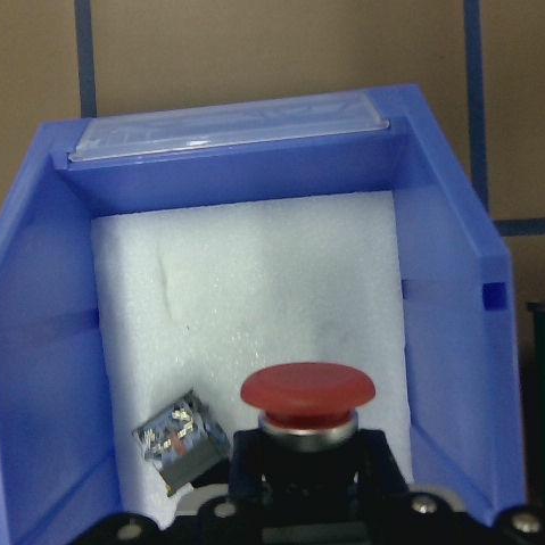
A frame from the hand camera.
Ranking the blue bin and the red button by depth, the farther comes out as the blue bin.
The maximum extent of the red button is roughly 4.0 cm.
